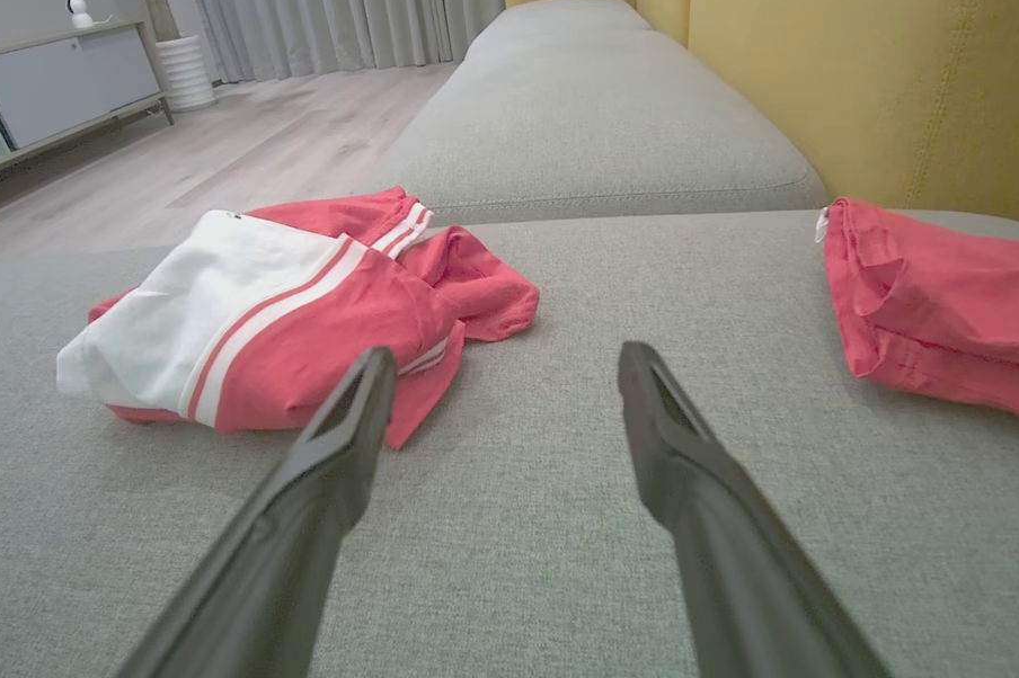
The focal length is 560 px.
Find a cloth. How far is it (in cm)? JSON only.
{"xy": [1007, 324], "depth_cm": 22.5}
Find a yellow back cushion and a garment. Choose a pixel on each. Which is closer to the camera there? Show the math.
Yellow back cushion: at (956, 17), depth ≈ 45.4 cm
Garment: at (304, 282), depth ≈ 25.3 cm
Compare the depths: 25.3 < 45.4
Closer: garment
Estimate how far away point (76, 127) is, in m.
2.25
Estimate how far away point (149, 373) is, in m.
0.24
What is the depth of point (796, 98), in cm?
73.5
